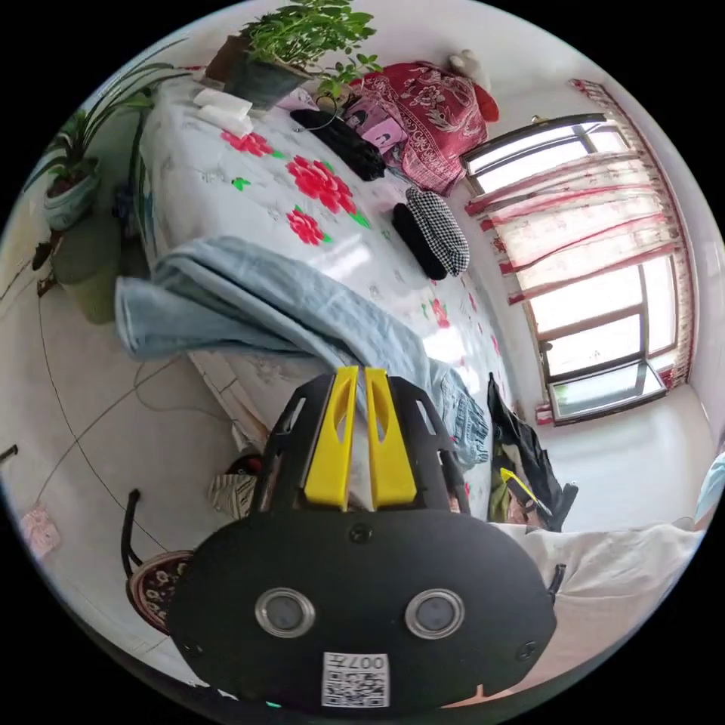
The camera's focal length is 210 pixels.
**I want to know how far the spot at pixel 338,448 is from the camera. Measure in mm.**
roughly 75 mm

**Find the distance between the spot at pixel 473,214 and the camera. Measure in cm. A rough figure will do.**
roughly 132 cm

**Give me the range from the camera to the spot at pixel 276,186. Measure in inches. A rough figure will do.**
roughly 10 in

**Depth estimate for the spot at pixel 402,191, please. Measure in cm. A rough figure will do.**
roughly 83 cm

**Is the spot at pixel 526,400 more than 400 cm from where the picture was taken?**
no

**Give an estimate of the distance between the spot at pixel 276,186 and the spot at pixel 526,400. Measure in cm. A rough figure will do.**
roughly 278 cm

